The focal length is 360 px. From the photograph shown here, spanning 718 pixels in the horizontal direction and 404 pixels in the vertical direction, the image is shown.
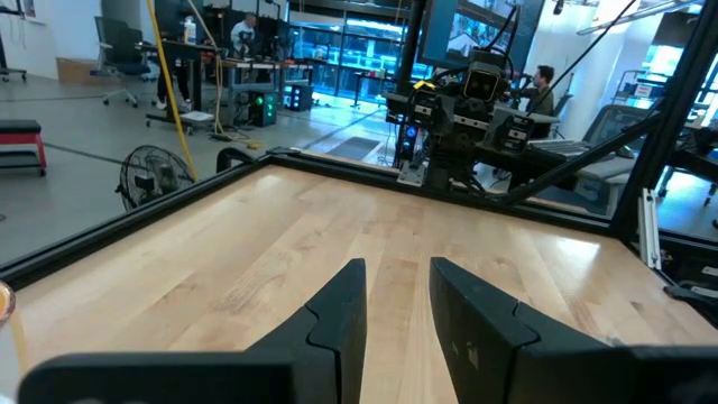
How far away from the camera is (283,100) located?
4.790 metres

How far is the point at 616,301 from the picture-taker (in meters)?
0.475

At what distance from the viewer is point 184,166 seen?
5.524 feet

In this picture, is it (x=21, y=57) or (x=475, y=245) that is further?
(x=21, y=57)

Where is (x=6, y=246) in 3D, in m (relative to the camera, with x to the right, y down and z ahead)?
(-1.799, 0.206, 1.821)

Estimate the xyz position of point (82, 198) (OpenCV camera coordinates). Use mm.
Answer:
(-1882, -51, 2421)

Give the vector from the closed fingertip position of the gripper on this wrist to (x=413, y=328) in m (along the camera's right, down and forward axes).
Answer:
(0.041, 0.103, 0.253)

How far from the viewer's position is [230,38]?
404.3 centimetres

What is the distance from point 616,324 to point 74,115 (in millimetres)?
5220

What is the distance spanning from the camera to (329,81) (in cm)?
482.6

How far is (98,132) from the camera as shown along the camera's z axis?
3.624 meters

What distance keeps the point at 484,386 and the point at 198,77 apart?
478.2 centimetres

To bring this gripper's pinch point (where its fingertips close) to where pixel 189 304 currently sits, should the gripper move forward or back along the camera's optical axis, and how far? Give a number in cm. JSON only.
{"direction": "forward", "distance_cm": 23.5}

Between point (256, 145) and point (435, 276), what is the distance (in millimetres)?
3576

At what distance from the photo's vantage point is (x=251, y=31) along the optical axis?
13.404 ft

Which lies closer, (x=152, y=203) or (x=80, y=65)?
(x=152, y=203)

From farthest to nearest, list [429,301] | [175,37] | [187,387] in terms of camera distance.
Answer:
[175,37] > [429,301] > [187,387]

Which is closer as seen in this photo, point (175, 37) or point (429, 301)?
point (429, 301)

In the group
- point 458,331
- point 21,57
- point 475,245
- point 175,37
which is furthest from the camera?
point 21,57

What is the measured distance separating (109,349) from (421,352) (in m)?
0.259

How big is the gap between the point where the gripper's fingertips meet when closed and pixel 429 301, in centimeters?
32.1

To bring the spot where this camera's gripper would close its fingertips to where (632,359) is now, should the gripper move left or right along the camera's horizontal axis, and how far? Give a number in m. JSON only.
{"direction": "right", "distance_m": 0.017}

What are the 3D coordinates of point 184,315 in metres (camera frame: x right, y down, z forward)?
(-0.162, 0.101, 0.330)

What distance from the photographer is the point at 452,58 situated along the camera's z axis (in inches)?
48.43

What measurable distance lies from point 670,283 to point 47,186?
10.864ft

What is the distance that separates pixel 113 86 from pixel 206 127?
6.823 feet

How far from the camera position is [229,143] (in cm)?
367.0
